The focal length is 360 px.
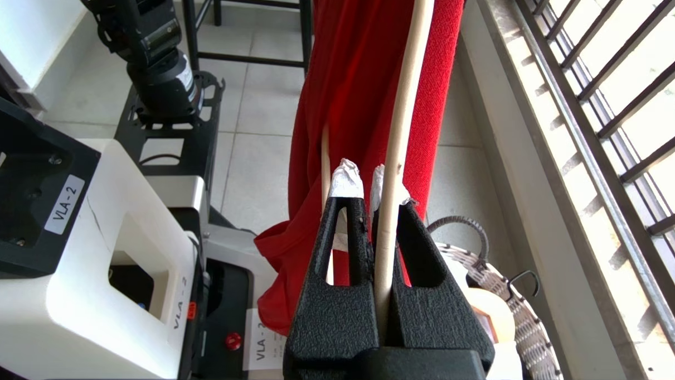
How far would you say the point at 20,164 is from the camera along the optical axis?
0.23 metres

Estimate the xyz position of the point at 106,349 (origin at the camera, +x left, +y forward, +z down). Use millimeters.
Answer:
(172, 268, 119)

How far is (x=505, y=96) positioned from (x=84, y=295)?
118.9cm

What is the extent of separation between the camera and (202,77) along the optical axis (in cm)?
63.0

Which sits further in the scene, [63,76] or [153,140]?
[63,76]

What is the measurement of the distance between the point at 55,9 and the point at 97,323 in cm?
138.4

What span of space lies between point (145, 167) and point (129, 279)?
0.545 ft

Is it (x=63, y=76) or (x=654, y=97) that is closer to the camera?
(x=654, y=97)

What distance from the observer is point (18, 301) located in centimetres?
20.6

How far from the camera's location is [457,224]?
108.4 centimetres

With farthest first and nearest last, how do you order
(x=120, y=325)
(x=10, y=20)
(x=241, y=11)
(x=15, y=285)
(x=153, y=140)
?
(x=241, y=11)
(x=10, y=20)
(x=153, y=140)
(x=120, y=325)
(x=15, y=285)

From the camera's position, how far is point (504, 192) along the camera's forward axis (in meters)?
1.12

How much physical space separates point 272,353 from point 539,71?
1.06m

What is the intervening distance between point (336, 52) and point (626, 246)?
87.1 centimetres

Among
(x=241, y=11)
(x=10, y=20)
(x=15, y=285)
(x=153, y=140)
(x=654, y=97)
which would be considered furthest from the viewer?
(x=241, y=11)

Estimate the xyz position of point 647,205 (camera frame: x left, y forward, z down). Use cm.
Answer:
(-65.8, 76.1, 3.2)

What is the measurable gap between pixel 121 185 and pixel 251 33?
1.38 m

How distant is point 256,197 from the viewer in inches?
42.15

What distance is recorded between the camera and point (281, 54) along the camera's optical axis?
4.728 feet

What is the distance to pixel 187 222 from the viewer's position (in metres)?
0.49

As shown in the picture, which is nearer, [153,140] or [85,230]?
[85,230]

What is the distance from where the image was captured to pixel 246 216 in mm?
1035

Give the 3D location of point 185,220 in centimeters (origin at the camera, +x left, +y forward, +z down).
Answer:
(20.7, 49.1, 4.1)
